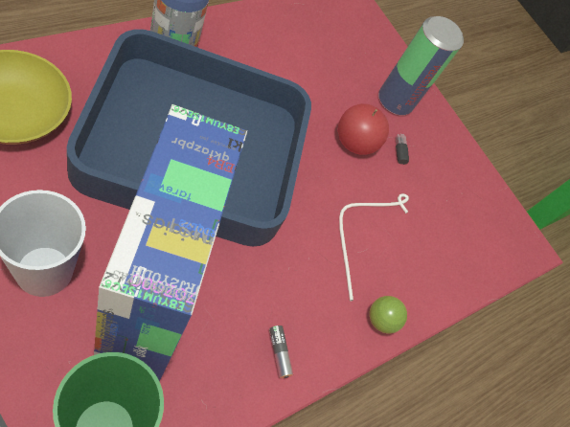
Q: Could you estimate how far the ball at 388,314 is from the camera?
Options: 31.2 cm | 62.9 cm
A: 62.9 cm
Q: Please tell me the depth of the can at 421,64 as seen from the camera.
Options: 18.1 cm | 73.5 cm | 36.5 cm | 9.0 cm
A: 73.5 cm
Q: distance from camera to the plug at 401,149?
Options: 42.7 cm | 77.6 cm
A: 77.6 cm
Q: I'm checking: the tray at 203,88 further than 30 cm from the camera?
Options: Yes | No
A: Yes
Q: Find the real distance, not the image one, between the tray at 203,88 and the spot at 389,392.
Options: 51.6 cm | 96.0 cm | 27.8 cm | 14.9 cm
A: 96.0 cm
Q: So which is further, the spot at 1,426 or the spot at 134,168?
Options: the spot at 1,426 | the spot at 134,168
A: the spot at 134,168
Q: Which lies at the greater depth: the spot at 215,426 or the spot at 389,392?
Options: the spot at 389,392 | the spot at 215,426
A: the spot at 389,392
